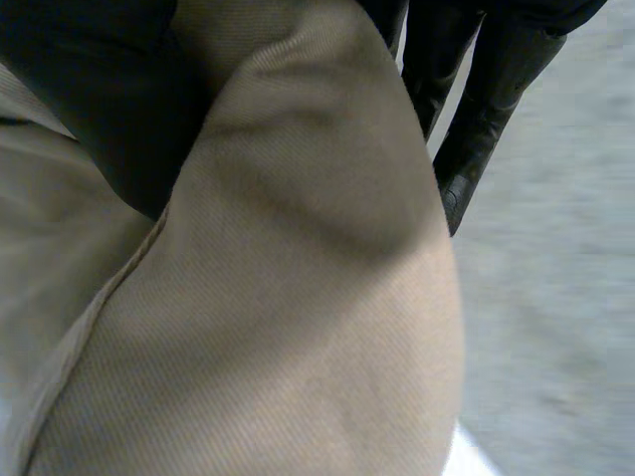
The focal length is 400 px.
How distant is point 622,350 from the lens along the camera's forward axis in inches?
17.42

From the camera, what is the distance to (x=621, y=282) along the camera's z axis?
44.7 cm

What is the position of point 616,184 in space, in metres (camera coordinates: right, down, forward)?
(0.346, -0.062, 0.456)

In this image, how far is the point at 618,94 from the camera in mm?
462

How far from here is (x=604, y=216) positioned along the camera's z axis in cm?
45.8

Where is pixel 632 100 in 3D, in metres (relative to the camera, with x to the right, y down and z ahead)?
(0.365, -0.159, 0.456)

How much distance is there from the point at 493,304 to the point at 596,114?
0.257 metres

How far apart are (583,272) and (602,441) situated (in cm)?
18.8

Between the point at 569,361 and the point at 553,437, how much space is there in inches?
3.59

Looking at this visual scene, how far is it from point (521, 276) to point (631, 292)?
0.111 metres

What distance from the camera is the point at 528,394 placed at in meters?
0.474

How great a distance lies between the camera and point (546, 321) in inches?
18.61

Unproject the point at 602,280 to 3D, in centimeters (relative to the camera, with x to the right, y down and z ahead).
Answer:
(32.8, 4.9, 45.5)

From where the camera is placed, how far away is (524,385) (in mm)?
476

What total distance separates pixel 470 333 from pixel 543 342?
81 millimetres

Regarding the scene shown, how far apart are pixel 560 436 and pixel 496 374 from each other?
0.092 metres

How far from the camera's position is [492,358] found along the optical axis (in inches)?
19.34

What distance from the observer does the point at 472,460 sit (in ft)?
1.464
